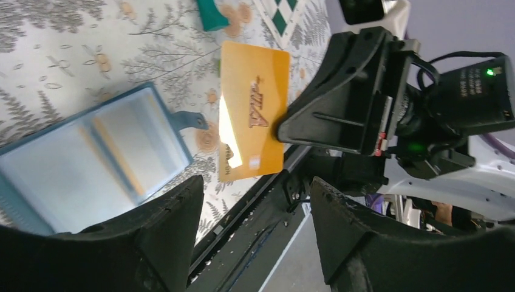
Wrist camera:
Judging from the image, the orange-tan card is about 8.3 centimetres long.
